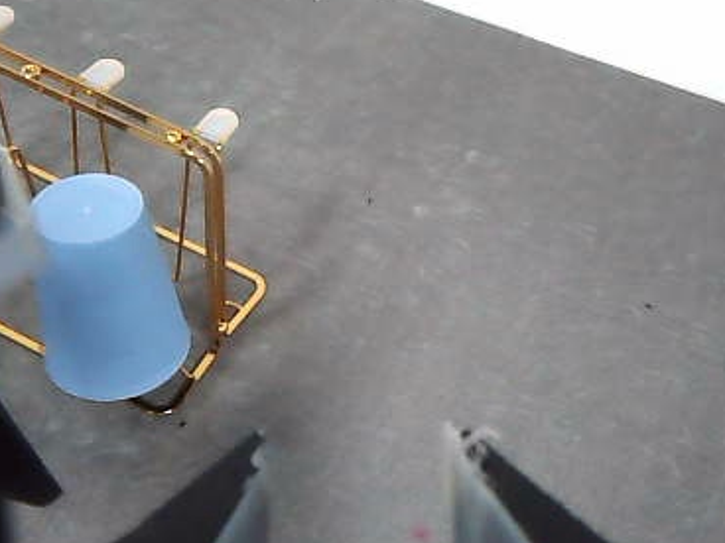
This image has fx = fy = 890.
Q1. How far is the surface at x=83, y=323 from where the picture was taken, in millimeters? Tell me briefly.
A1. Looks like 457 mm.

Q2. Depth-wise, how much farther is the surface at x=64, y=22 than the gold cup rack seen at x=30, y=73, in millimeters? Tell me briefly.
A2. Something like 285 mm.

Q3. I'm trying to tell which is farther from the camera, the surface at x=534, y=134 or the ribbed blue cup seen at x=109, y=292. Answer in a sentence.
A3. I'd go with the surface at x=534, y=134.

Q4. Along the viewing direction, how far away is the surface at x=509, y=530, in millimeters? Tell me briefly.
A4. Approximately 100 mm.

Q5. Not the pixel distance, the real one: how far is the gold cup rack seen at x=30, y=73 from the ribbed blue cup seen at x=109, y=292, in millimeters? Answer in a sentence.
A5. They're about 124 mm apart.

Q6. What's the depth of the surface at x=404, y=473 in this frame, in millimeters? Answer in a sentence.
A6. It's about 536 mm away.

